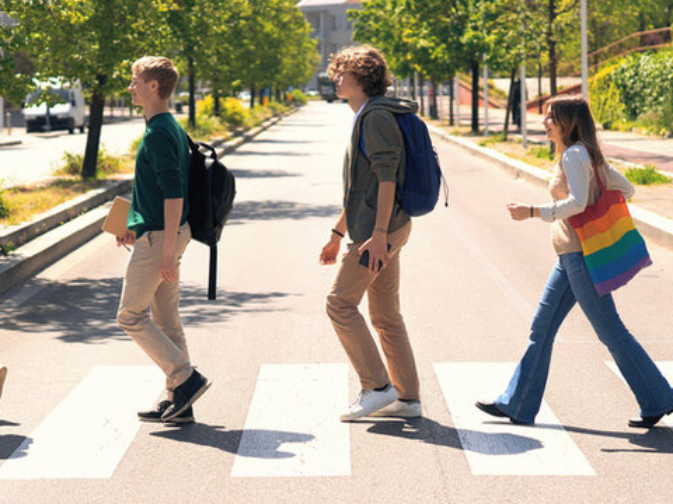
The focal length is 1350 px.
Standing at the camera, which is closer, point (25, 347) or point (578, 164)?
point (578, 164)

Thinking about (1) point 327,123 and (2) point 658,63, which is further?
(1) point 327,123

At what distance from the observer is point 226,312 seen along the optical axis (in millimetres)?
9911

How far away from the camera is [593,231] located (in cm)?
591

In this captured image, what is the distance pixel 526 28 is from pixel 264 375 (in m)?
29.2

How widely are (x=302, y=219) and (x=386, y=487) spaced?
1249 centimetres

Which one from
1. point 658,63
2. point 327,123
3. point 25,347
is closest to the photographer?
point 25,347

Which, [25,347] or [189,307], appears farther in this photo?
[189,307]

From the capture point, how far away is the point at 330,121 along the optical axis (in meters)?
68.8

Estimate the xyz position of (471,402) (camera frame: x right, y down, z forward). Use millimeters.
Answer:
(683, 762, 6769)

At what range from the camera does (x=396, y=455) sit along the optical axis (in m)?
5.74

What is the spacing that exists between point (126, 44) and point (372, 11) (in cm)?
3767

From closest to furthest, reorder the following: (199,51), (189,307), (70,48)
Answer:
(189,307), (70,48), (199,51)

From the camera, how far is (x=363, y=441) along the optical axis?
5.99 m

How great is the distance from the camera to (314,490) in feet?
17.1

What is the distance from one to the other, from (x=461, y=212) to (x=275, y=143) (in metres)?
24.8

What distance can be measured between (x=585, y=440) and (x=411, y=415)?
2.89 feet

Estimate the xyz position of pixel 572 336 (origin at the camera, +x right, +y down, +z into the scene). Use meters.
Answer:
(1.53, 0.55, 8.62)

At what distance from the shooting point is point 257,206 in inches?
770

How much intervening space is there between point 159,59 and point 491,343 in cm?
325

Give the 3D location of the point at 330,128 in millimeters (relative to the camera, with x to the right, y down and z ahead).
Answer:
(-261, -5290, 57511)

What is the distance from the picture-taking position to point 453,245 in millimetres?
14307

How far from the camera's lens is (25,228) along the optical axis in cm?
1390
